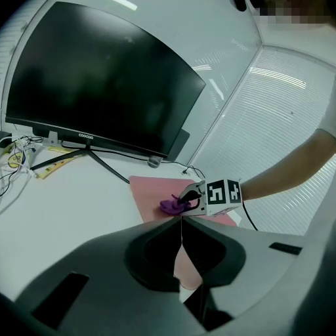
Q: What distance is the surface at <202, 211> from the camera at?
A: Roughly 24.9 cm.
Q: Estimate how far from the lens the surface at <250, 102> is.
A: Roughly 53.7 cm.
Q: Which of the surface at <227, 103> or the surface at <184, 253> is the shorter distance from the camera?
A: The surface at <184, 253>.
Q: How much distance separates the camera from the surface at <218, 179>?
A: Roughly 19.8 cm.
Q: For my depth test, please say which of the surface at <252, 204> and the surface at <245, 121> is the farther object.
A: The surface at <245, 121>.
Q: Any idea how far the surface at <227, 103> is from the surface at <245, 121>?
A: Roughly 22.5 cm.
